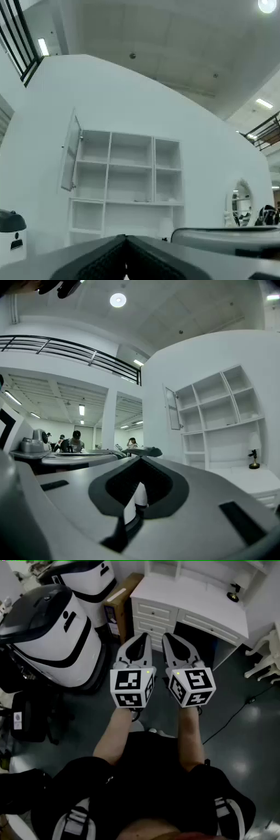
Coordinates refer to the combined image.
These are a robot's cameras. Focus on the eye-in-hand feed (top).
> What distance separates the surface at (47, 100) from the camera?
164 cm
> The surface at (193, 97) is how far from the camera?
564 cm
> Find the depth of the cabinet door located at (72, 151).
96 cm
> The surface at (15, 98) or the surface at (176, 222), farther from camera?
The surface at (15, 98)
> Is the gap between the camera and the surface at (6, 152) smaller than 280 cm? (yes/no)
Yes
